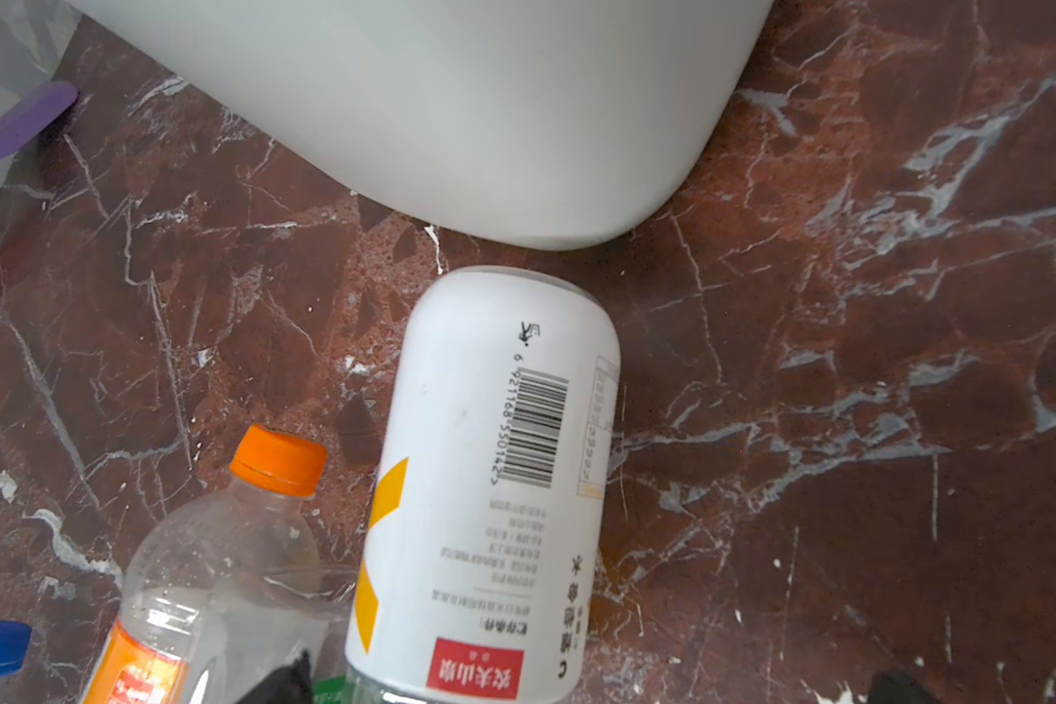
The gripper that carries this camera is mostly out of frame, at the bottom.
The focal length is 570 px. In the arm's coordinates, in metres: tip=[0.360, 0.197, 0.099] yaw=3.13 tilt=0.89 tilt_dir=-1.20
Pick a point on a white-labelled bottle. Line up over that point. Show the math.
White-labelled bottle: pixel (492, 473)
Going straight down, the gripper lands at: (700, 645)
Gap right in the picture: about -0.035 m
Gap up in the picture: about 0.042 m
Picture right, in the arm's axes = (cos(yaw), sin(yaw)) = (cos(3.13), sin(3.13)) = (-1.000, 0.012)
Picture up, in the arm's axes = (-sin(yaw), cos(yaw)) = (-0.012, -1.000)
Move = gap right * picture right + gap up * picture up = -0.035 * (-1.000, 0.012) + 0.042 * (-0.012, -1.000) = (0.034, -0.042) m
Goal = tip + move = (0.360, 0.197) + (0.034, -0.042) = (0.394, 0.155) m
Distance to move = sqrt(0.034^2 + (-0.042)^2) = 0.054 m
Lined up before moving (within 0.02 m)? 0.054 >= 0.02, so no
